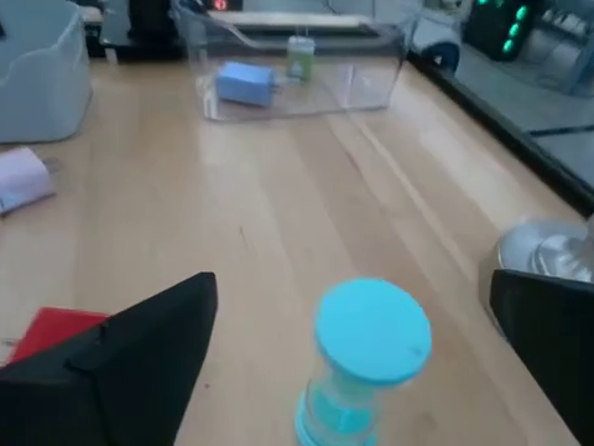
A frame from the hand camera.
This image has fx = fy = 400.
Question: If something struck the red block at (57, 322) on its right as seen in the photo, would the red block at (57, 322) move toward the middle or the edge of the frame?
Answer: The edge

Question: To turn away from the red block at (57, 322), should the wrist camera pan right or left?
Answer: Right

